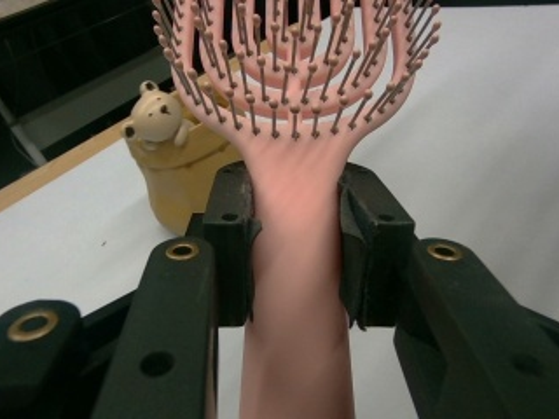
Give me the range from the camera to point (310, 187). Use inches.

I'd estimate 3.8 inches.

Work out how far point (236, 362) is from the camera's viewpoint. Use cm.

About 18.8 centimeters from the camera.

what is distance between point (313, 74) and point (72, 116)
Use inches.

Roughly 68.3 inches.

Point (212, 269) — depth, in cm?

Around 7.1 centimeters.

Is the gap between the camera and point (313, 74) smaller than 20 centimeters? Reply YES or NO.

YES.

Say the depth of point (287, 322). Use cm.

Maybe 9.1 centimeters.

